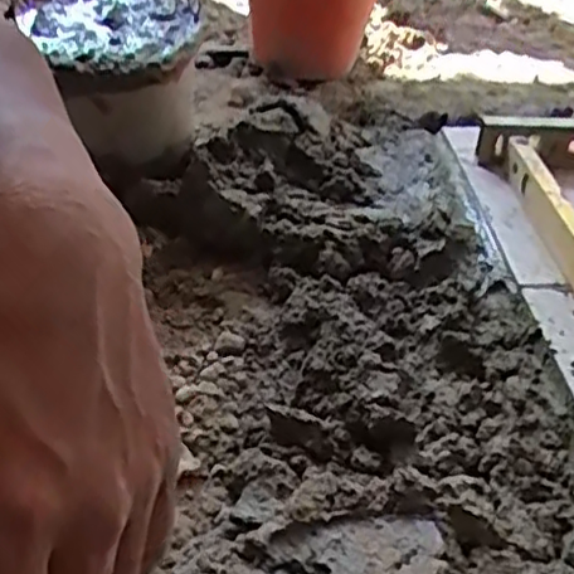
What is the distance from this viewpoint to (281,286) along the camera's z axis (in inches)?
34.70

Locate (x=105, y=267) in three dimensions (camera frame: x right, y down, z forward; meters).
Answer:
(-0.059, -0.006, 0.251)

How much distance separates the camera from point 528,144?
1.017 metres

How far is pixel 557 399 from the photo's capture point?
2.396 ft

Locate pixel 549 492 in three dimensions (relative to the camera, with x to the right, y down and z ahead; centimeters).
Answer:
(21.8, 17.1, 65.1)

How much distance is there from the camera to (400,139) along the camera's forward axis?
114.2cm

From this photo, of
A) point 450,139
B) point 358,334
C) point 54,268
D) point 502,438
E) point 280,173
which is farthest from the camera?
point 450,139

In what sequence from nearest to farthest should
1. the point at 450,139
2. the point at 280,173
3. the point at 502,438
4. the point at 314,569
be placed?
1. the point at 314,569
2. the point at 502,438
3. the point at 280,173
4. the point at 450,139

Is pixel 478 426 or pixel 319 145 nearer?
pixel 478 426

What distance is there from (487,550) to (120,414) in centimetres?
41.5

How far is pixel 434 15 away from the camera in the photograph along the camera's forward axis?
1.944 m

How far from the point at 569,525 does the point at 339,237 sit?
0.424 metres

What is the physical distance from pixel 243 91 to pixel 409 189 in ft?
1.467

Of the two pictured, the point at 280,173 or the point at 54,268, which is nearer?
the point at 54,268

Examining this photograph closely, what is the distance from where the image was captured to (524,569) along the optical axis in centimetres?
56.5

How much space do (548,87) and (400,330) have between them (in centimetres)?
96.6

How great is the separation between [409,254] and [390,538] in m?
0.415

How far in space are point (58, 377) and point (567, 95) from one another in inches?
59.77

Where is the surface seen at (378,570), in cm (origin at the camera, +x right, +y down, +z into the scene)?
(6.6, 20.5, 56.1)

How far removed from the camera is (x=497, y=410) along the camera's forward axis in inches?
28.60

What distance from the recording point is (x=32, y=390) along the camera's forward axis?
222 mm

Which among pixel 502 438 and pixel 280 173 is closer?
pixel 502 438

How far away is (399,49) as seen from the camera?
1620 mm
